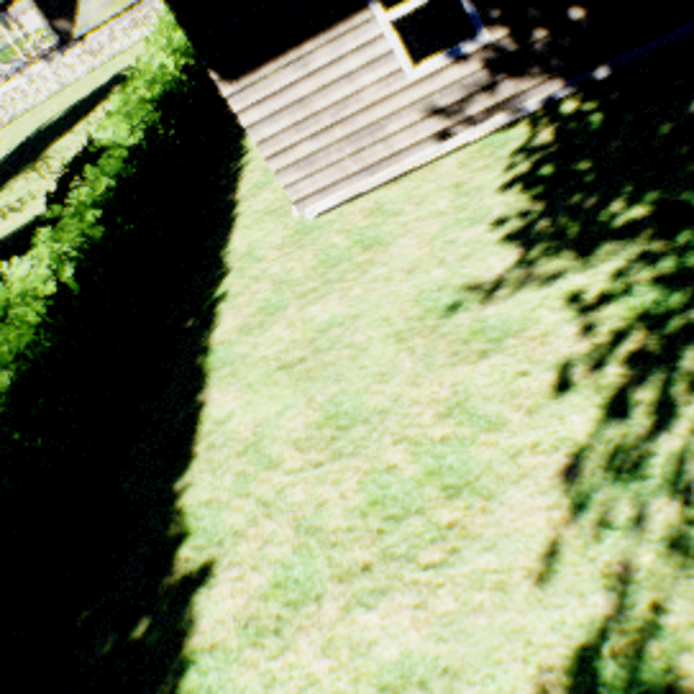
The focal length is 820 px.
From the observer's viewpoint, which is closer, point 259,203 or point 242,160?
point 259,203

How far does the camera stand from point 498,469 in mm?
5910

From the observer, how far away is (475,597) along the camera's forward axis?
526cm

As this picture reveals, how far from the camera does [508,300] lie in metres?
7.27

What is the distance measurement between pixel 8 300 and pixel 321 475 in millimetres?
4696

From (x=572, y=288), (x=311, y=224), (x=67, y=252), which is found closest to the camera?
(x=572, y=288)

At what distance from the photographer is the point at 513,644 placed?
4.92 metres

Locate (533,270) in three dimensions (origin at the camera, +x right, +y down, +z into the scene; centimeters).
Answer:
(165, -73, 741)

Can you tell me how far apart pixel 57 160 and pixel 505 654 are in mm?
22035

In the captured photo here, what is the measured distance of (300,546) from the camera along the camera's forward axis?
248 inches

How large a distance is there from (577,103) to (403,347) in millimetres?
4008

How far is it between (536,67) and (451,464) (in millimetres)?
5437

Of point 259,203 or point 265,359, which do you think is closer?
point 265,359

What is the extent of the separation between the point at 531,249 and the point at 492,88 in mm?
2884

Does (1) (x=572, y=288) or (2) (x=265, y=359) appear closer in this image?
(1) (x=572, y=288)

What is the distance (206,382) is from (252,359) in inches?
22.7

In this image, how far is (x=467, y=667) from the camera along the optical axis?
4.96 m

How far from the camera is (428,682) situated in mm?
5008

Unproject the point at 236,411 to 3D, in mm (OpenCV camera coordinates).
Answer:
(-1097, 581, 8127)

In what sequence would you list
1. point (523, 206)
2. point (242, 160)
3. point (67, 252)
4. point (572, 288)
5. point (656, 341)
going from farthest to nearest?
point (242, 160), point (67, 252), point (523, 206), point (572, 288), point (656, 341)

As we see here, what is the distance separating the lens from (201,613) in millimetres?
6315

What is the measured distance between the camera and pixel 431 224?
29.5ft

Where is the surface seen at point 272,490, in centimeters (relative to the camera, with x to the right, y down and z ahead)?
(-63, 113, 695)
